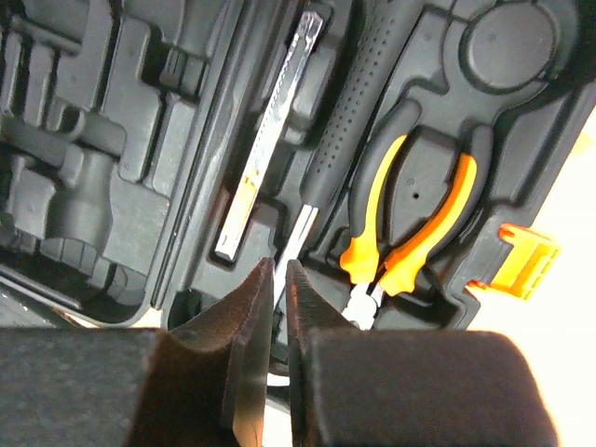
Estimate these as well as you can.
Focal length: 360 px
**Question:** Stitching this image onto the right end of a panorama, would the tool case near (133, 100) sit nearer the stitch line than the far edge?
**Answer:** Yes

**Question:** For the quickest grab of the dotted black handle near (394, 19), should the gripper parked at the right or left edge of the picture be used?
**Answer:** Right

**Question:** If you read the photo like a line of English text, does the tool case near (133, 100) come after or before the middle?
**Answer:** Before

